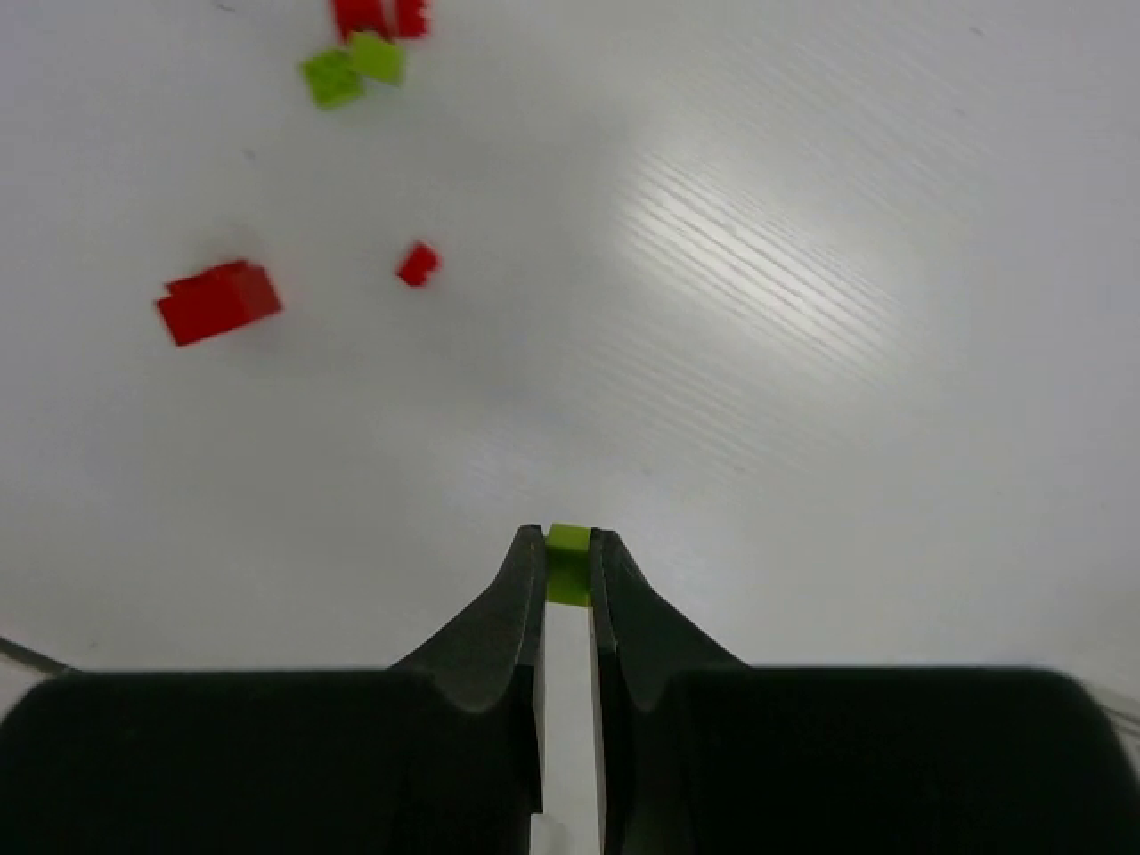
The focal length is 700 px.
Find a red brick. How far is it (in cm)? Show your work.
Pixel: (218, 300)
Opposite edges: (164, 318), (270, 281)
Apparent size = √((270 − 164)² + (318 − 281)²) = 112 px
Actual size ≈ 4.1 cm
Depth = focal length × actual size / apparent size = 700 × 4.1 / 112 = 25.6 cm
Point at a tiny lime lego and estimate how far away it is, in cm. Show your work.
Pixel: (567, 563)
Opposite edges: (566, 604), (568, 526)
Apparent size = √((568 − 566)² + (604 − 526)²) = 78 px
Actual size ≈ 1.6 cm
Depth = focal length × actual size / apparent size = 700 × 1.6 / 78 = 14.4 cm
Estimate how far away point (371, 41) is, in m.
0.24
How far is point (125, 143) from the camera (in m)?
0.27
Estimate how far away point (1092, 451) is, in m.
0.31
